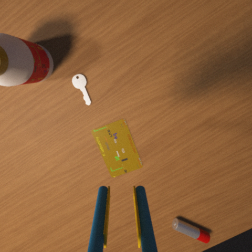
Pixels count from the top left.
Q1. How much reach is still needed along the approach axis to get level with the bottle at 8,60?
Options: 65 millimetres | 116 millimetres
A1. 65 millimetres

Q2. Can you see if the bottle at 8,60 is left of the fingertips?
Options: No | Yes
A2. Yes

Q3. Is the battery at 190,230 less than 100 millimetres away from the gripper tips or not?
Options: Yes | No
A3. No

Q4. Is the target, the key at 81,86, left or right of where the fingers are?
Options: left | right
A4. left

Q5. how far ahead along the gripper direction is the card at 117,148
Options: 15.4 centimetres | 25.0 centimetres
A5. 15.4 centimetres

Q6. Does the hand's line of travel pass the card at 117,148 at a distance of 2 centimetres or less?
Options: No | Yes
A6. No

